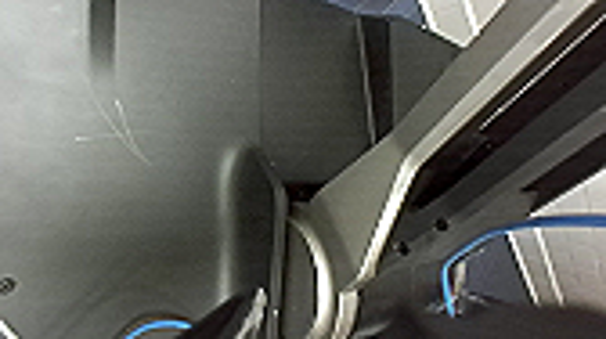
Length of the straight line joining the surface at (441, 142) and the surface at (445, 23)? Close to 83.1cm.
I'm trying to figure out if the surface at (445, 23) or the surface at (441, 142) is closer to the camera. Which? The nearer one is the surface at (441, 142).
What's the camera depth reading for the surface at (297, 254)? 26.3cm or so.
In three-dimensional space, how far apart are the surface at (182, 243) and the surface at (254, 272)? 6.4cm
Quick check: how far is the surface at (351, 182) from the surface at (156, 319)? Looks like 18.2cm.
